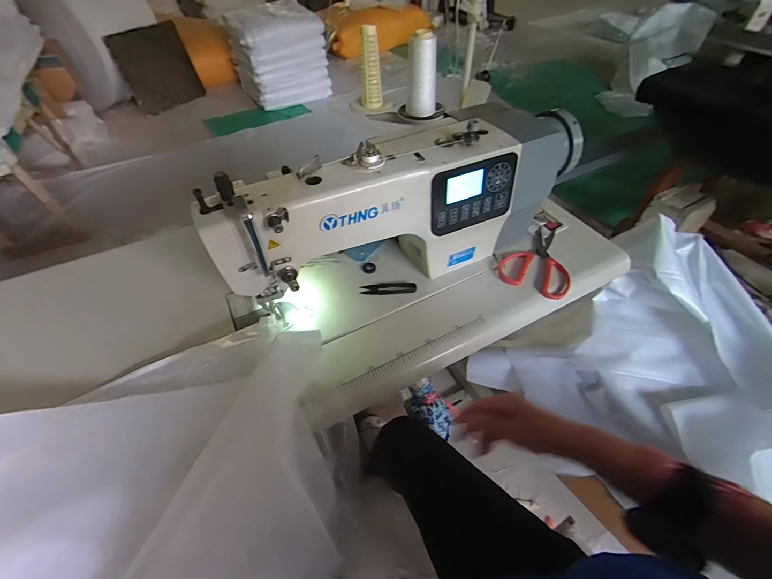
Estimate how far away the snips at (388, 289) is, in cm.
63.6
